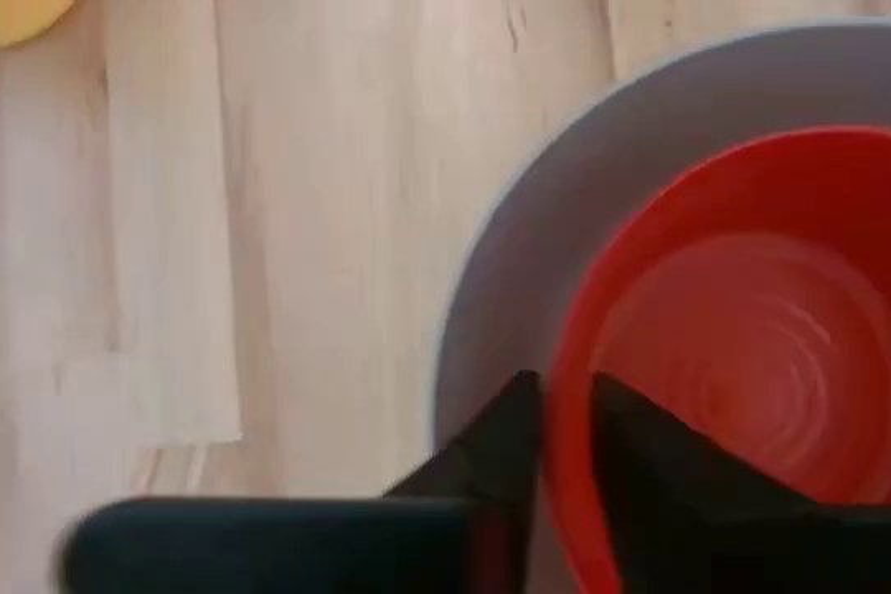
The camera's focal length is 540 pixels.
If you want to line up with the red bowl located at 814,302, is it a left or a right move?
right
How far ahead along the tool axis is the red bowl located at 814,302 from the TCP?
36 mm
